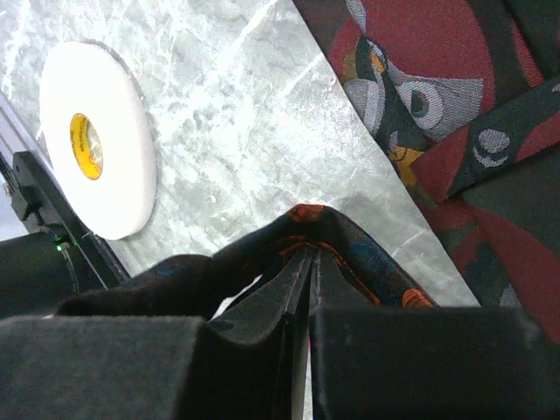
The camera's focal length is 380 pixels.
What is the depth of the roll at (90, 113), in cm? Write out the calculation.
Actual span ~ 12.0 cm
Edges: (71, 42), (125, 236)
Apparent span = sqrt((125 - 71)**2 + (236 - 42)**2) = 201 px
Distance from the camera = focal length * actual span / apparent span = 380 * 12.0 / 201 = 22.7 cm
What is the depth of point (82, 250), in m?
0.277
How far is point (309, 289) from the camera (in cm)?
10.5
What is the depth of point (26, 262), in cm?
25.8
